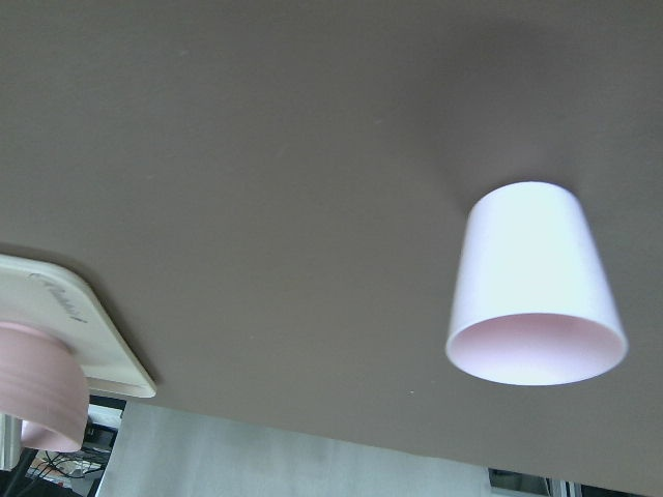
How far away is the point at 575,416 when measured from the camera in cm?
49.8

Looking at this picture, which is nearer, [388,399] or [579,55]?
[579,55]

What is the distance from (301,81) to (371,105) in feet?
0.110

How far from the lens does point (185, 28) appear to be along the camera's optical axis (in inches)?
8.17

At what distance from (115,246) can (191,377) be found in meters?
0.269

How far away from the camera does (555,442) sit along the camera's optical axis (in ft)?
1.892

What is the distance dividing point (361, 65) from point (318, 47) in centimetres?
2.0

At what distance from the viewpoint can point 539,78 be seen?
0.200 meters

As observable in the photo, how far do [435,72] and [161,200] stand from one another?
0.188 metres

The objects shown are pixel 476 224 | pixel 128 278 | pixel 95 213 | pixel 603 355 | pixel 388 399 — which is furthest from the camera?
pixel 388 399

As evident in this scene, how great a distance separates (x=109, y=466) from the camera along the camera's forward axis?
3.758ft

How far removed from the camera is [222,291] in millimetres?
391

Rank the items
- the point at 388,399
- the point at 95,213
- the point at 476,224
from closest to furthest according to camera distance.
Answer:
the point at 476,224 < the point at 95,213 < the point at 388,399

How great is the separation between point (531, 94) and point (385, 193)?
3.56 inches

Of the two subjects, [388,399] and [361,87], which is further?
[388,399]

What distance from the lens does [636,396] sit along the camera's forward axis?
0.435 metres

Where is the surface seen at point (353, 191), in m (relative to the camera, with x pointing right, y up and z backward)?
(0.012, 0.034, -0.272)

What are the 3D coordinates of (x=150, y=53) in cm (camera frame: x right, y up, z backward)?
(-8.3, 9.1, -22.0)

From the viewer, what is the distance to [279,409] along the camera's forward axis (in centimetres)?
63.3

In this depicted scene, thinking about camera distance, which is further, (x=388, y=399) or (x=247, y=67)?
(x=388, y=399)

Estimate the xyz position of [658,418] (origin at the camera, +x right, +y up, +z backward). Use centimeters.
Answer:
(32.0, -16.5, -47.0)

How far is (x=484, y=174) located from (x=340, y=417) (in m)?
0.459

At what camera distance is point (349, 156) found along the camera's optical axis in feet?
0.825
